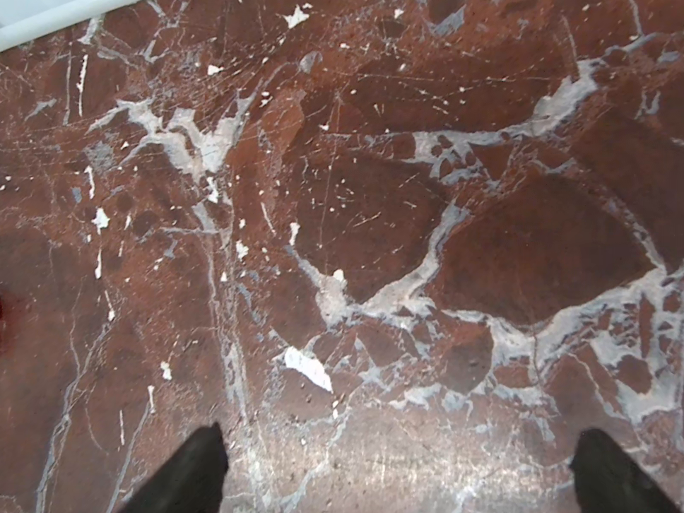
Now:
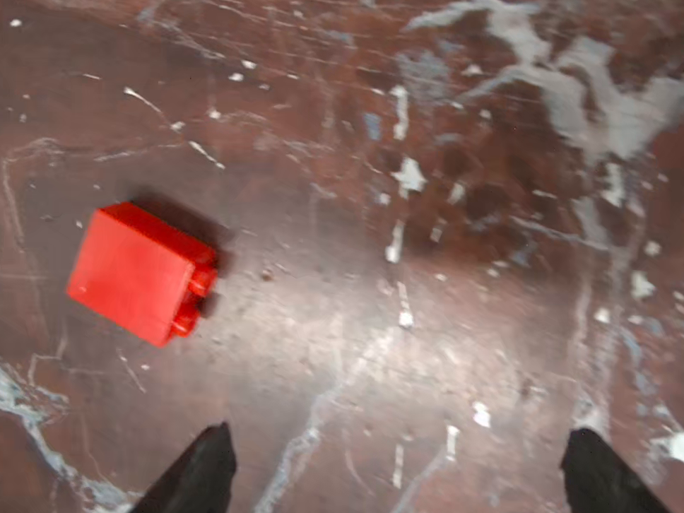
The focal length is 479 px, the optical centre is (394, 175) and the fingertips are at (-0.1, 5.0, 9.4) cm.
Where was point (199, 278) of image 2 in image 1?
out of view
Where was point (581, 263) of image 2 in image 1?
[205, 246]
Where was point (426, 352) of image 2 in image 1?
[127, 335]
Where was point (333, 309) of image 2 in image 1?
[69, 321]
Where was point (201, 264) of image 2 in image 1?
out of view
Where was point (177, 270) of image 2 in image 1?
out of view
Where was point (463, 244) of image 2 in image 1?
[137, 254]
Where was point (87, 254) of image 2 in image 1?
out of view
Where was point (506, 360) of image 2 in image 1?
[174, 326]
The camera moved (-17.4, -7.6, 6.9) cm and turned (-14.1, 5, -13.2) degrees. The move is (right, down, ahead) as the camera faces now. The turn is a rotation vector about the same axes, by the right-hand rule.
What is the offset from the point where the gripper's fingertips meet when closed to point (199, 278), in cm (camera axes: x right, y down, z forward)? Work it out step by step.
Match in image 1: out of view, so can't triangulate
Depth by eye ≈ 16.1 cm
Right of the camera ≈ -6.5 cm
Down from the camera ≈ 3.2 cm
From the fingertips = (right, down, depth) − fingertips = (-6.5, 3.2, 16.1) − (-0.1, 5.0, 9.4) = (-6.4, -1.8, 6.7) cm
Between the fingers? no
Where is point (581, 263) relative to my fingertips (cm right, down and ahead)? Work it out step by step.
Match in image 1: (205, 246)
Lens distortion: small
With the camera's turn undone = (205, 246) rotated by (14.1, -5, 13.2) degrees = (156, 77)
Parallax in x = 156 − 581 = -425 px
Pixels from centre = 156 − 394 = -238 px
Depth = (focal length × move right − pixels from centre × move ahead) ÷ parallax = (479 × (-17.4) − (-238) × 6.9) ÷ (-425) = (-8334.6 − (-1642.2)) ÷ (-425) = -6692.4 ÷ (-425) = 15.7 cm
Right of the camera ≈ 6.2 cm
Down from the camera ≈ 2.7 cm
From the fingertips = (right, down, depth) − fingertips = (6.2, 2.7, 15.7) − (-0.1, 5.0, 9.4) = (6.3, -2.3, 6.3) cm
Between the fingers? no
